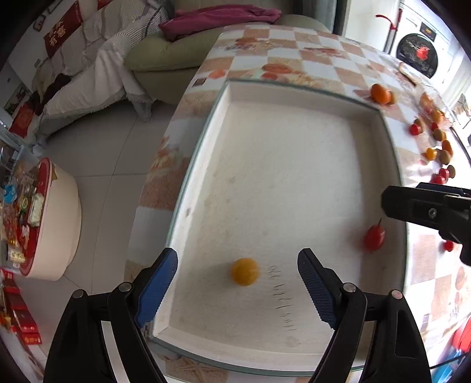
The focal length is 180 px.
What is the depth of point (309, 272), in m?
0.09
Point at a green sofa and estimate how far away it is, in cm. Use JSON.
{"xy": [164, 56], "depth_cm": 56.2}
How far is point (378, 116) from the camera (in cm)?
16.7
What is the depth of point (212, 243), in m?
0.16
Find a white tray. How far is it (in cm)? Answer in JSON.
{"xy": [203, 147], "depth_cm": 16.5}
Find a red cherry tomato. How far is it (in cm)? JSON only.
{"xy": [373, 237], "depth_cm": 13.0}
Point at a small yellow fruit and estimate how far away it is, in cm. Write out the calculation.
Location: (245, 271)
Endpoints: (230, 272), (259, 272)
Span in pixels = 259 - 230 = 29 px
Actual span ≈ 2.2 cm
Distance from the camera = focal length × actual span / span in pixels = 180 × 2.2 / 29 = 13.7 cm
